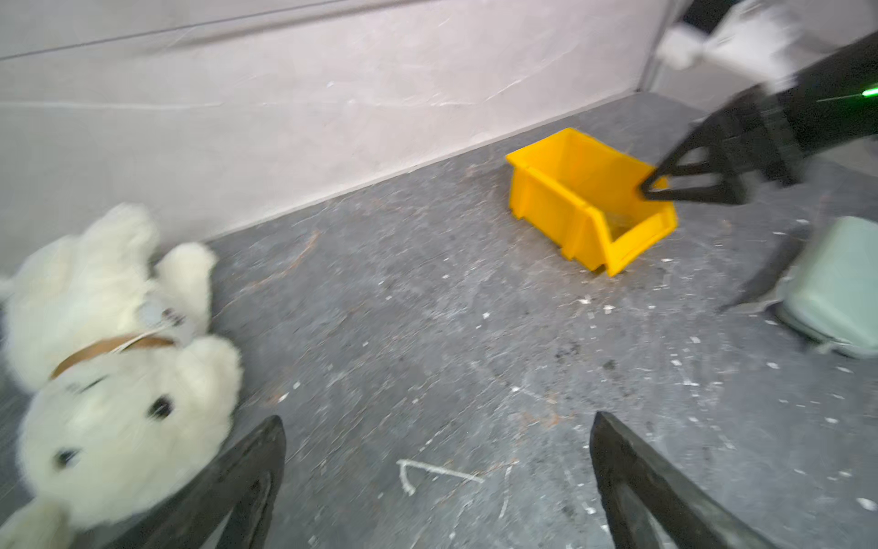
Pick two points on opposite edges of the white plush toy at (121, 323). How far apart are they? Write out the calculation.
Real size ~ 24.9 cm
Edges: (121, 203), (121, 520)
Apparent size = 520 - 203 = 317 px
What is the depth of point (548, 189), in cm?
36.5
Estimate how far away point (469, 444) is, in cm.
26.2
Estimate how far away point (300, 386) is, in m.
0.304
